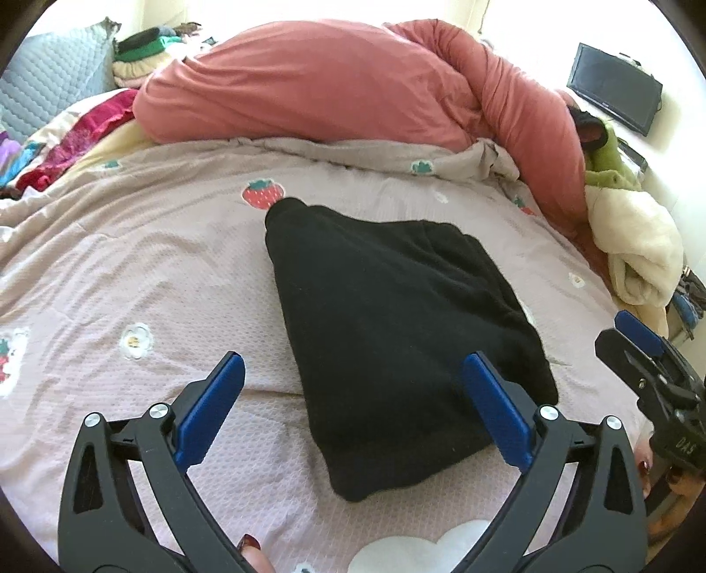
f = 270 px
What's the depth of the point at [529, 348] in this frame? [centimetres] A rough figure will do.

about 17 centimetres

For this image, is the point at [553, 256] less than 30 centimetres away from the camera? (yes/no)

no

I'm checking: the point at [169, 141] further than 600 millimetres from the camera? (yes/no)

no

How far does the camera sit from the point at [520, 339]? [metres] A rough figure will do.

about 0.17 metres

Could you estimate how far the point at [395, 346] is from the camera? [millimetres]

about 147 millimetres

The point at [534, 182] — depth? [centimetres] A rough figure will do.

about 45 centimetres

